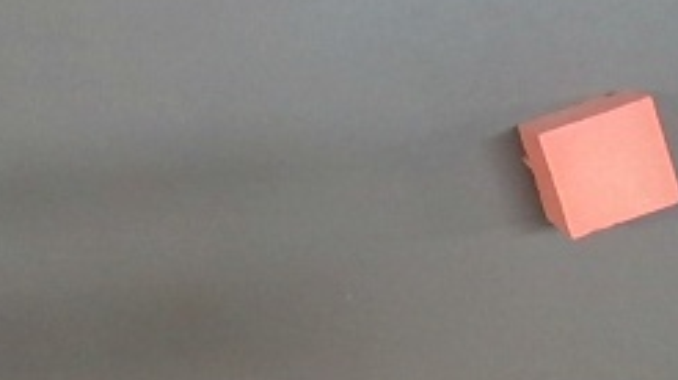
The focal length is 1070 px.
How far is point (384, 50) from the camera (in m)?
0.61
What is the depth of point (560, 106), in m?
0.61
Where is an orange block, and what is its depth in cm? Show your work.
Pixel: (599, 152)
Edges: (537, 184), (665, 141)
Span in pixels = sqrt((665 - 537)^2 + (184 - 141)^2) = 135 px
Real span ≈ 6.9 cm
Distance from the camera = focal length * real span / span in pixels = 1070 * 6.9 / 135 = 54.7 cm
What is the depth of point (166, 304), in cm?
63.1
